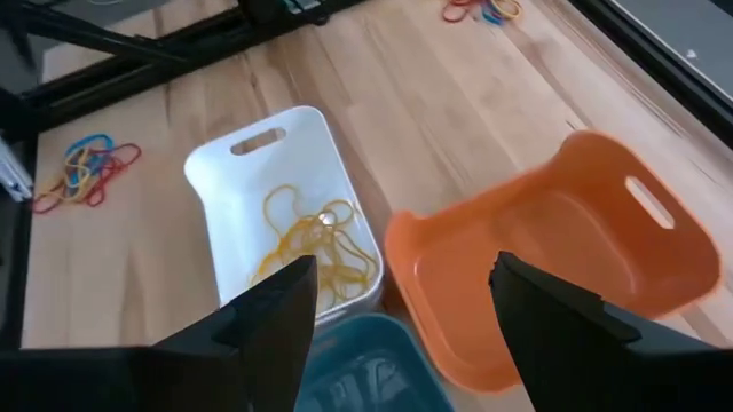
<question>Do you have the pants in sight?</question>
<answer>No</answer>
<question>Is the surface at (601, 286) less than 20 inches out from the lens?</question>
<answer>Yes</answer>
<question>Estimate depth: the orange basket @ (561, 258).</question>
<answer>Close to 13.1 inches.</answer>
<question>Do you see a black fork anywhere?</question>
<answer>No</answer>
